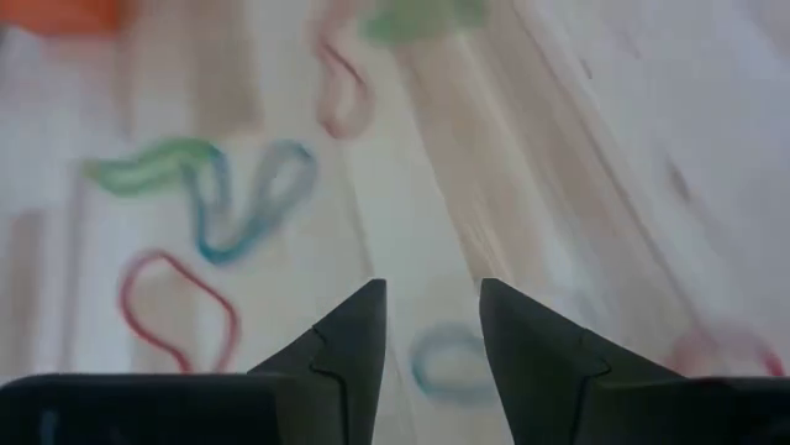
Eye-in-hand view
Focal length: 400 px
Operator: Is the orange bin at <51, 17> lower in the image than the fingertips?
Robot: No.
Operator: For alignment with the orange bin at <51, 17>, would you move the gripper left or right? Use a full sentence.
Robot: In the photo, the orange bin at <51, 17> is found to the left of the gripper.
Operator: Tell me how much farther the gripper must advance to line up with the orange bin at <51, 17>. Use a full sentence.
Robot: In the pointing direction, the distance still to close between the jaws and the orange bin at <51, 17> is 23 cm.
